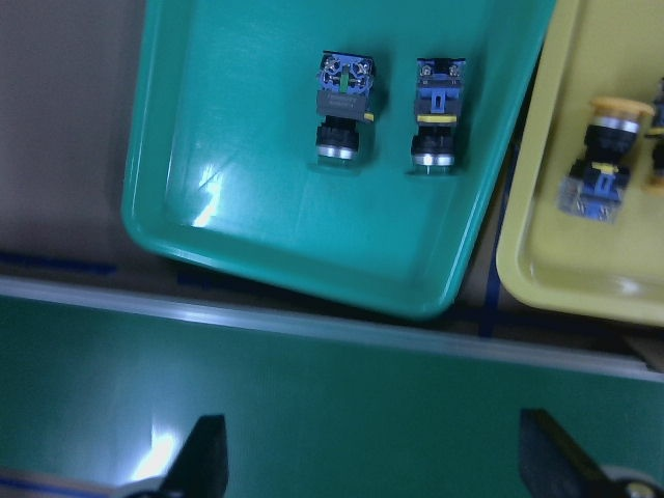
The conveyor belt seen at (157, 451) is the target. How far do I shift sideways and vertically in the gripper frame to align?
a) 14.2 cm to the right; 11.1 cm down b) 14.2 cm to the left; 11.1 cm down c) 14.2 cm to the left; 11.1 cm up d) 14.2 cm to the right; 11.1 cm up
b
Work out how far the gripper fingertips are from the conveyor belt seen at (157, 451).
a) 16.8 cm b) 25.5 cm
b
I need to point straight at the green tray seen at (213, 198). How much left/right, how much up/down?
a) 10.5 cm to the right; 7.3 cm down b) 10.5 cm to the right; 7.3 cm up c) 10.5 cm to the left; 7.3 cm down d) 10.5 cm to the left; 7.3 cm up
d
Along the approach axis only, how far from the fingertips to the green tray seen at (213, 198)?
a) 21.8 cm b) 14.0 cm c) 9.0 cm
a
